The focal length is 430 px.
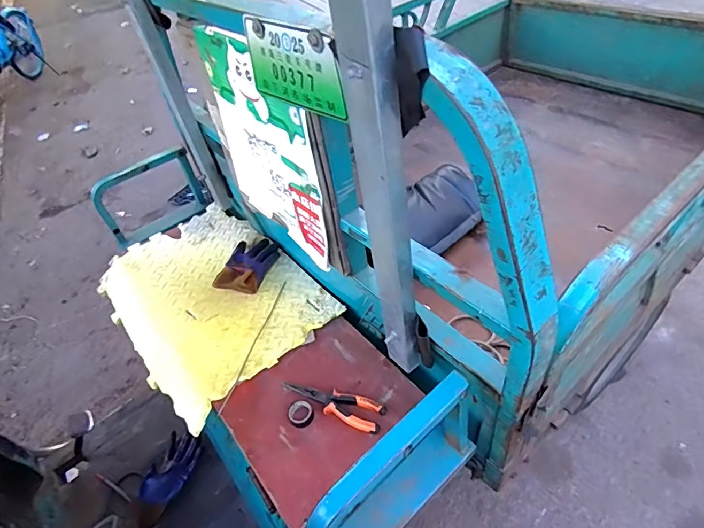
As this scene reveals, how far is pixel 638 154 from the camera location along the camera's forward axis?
4.480 feet

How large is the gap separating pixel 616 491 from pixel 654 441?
9.31 inches

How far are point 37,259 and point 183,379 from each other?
6.211 ft

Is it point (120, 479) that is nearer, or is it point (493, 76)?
point (120, 479)

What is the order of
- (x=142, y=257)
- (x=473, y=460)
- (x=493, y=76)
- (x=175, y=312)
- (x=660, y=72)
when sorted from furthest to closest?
(x=493, y=76) → (x=660, y=72) → (x=142, y=257) → (x=175, y=312) → (x=473, y=460)

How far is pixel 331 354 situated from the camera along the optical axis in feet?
2.790

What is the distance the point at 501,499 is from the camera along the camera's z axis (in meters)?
1.321

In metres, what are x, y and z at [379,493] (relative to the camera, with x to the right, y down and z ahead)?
(0.044, 0.363, 0.675)

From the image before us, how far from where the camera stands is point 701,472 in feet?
4.337

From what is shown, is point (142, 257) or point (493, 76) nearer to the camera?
point (142, 257)

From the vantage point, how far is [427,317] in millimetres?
649

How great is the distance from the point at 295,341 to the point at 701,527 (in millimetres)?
1329

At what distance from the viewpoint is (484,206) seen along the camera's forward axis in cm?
39.5

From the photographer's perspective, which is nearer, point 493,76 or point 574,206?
point 574,206

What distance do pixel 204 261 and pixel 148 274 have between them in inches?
5.51

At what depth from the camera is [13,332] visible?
6.258ft

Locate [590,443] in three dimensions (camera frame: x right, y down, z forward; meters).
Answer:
(0.791, 0.593, 1.403)

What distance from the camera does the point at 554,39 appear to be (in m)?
1.673

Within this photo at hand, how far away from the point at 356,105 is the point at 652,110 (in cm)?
163.1

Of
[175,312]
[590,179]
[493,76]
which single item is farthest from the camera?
[493,76]

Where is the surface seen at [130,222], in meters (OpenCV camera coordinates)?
(-1.294, -0.246, 2.506)

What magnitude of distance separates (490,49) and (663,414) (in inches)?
63.20

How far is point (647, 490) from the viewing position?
130.1cm
